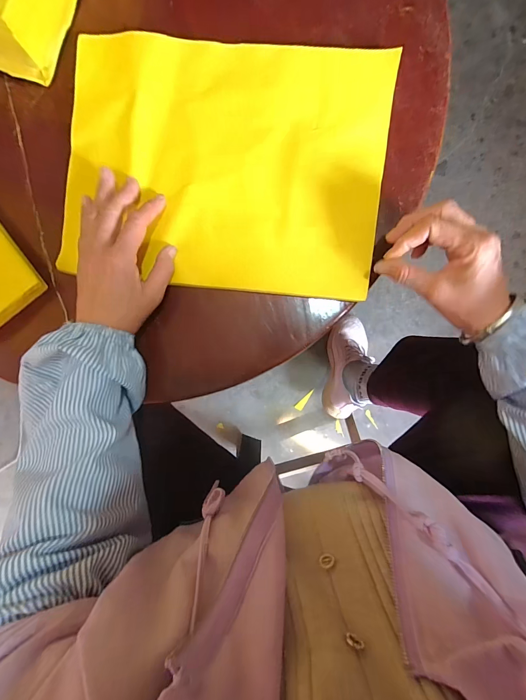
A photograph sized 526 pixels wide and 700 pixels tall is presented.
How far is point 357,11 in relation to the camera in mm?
353

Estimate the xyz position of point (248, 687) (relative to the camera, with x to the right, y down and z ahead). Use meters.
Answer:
(-0.008, 0.172, 0.161)

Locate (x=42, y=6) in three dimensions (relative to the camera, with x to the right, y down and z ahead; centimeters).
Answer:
(-22.8, -35.5, 32.6)

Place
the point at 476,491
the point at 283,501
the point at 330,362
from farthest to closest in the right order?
the point at 330,362, the point at 476,491, the point at 283,501

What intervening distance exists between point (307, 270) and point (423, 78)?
249 mm

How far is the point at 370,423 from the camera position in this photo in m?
0.87

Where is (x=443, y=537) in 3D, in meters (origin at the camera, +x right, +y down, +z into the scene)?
(0.113, 0.117, 0.198)

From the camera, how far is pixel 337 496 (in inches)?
10.40

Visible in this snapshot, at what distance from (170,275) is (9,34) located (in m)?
0.27

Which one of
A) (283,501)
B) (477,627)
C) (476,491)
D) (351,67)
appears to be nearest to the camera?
(477,627)

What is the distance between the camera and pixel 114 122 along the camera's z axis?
1.162 ft

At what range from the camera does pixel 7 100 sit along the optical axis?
0.38 m

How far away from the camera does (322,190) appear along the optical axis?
1.156 ft

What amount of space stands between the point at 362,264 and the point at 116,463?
12.97 inches

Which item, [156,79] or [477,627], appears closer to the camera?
[477,627]

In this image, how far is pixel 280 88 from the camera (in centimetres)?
34.5

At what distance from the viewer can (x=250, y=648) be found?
0.581ft

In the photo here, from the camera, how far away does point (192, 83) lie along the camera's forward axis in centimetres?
34.5

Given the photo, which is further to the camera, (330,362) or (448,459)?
(330,362)

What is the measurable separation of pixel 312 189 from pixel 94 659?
41.4 cm

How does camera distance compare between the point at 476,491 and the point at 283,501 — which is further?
the point at 476,491

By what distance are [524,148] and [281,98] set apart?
0.81 meters

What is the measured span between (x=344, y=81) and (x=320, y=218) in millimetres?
143
